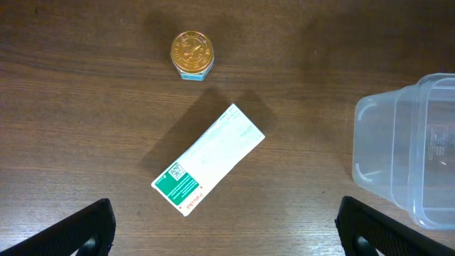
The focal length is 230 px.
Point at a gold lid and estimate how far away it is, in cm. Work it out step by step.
Location: (192, 50)
Edge pixels: (171, 52), (212, 52)
Apparent span = 212 - 171 = 41 px
Physical span ≈ 3.9 cm
Distance = focal length · physical span / apparent span = 230 · 3.9 / 41 = 21.9 cm
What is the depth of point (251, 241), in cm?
28.0
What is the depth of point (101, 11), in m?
0.26
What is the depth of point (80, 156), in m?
0.26
